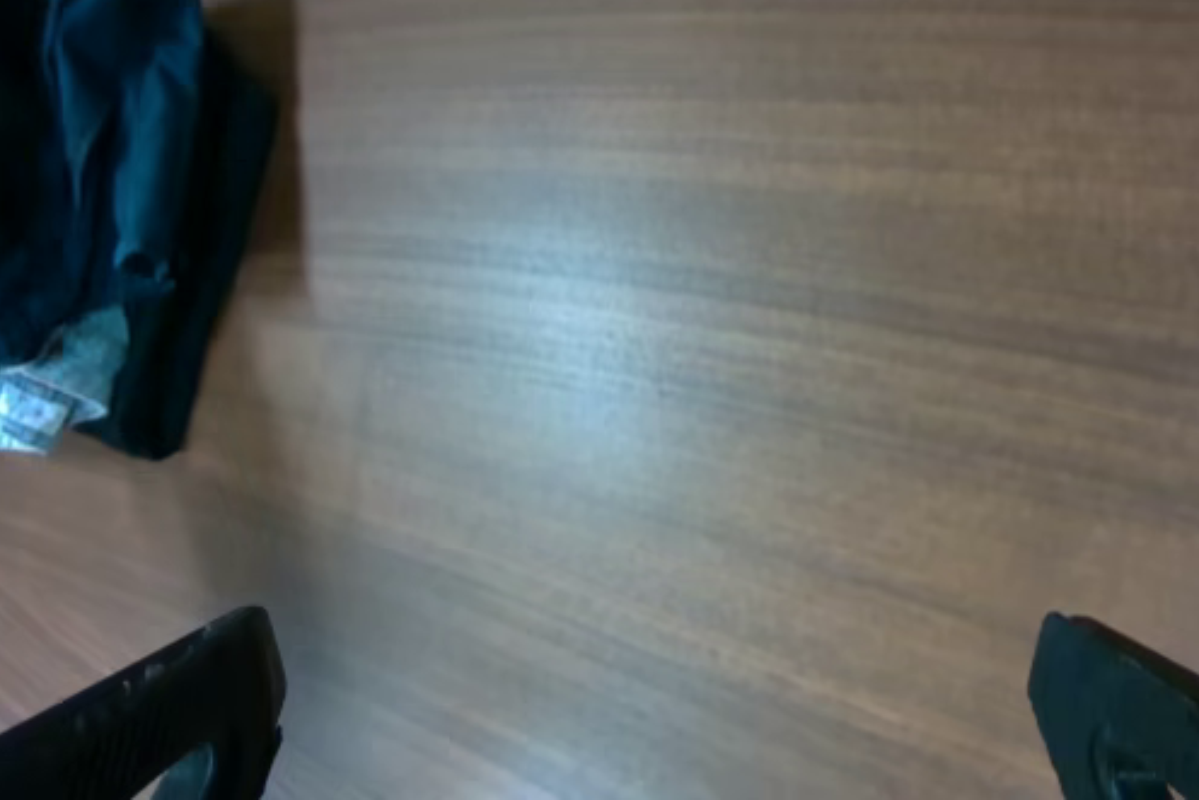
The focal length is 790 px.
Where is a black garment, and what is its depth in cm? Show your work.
Position in the image: (141, 429)
Endpoints: (125, 452), (249, 78)
Apparent size = √((249 − 125)² + (452 − 78)²) = 394 px
Real size ≈ 24.1 cm
Depth = focal length × real size / apparent size = 790 × 24.1 / 394 = 48.3 cm
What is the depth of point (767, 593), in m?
0.32
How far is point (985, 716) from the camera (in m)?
0.28
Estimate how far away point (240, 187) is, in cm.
48.0
